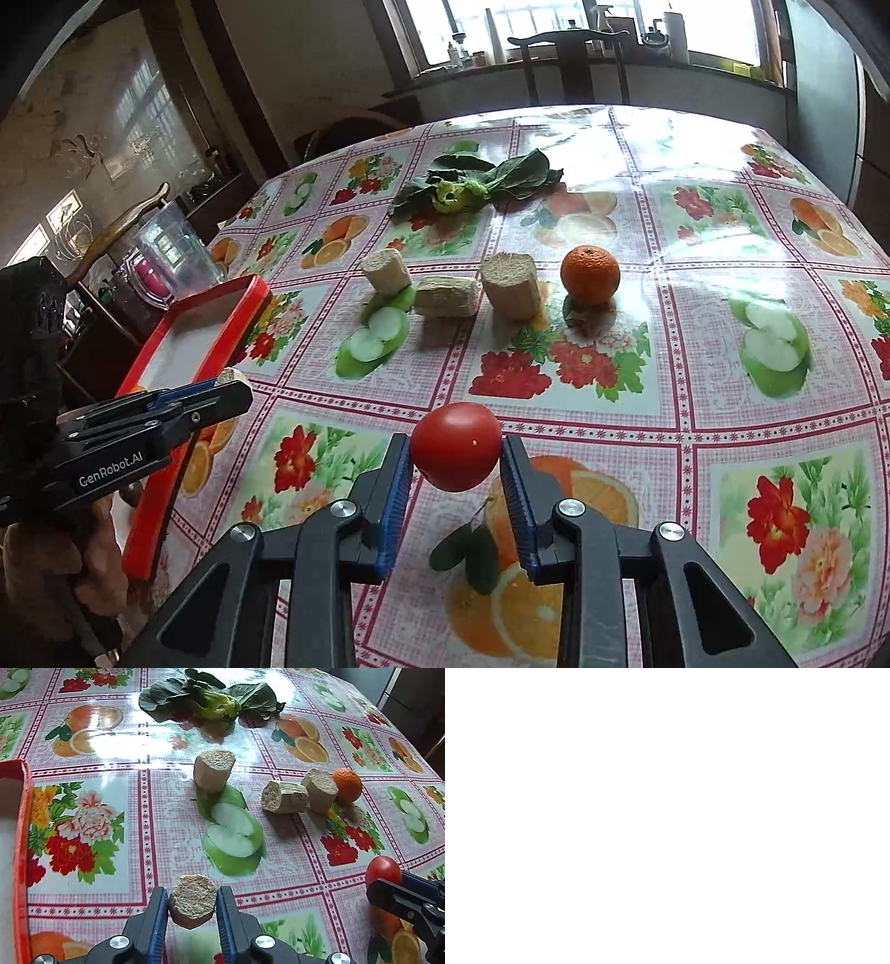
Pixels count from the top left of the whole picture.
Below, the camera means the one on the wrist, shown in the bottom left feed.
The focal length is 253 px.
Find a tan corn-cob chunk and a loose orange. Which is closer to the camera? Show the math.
Tan corn-cob chunk: pixel (193, 900), depth ≈ 11.3 cm
Loose orange: pixel (346, 785), depth ≈ 21.0 cm
Comparison: 11.3 < 21.0
Answer: tan corn-cob chunk
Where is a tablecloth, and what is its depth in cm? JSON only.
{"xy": [285, 870], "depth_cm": 16.9}
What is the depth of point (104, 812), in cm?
17.5
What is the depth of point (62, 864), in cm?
14.7
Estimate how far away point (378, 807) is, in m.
0.232
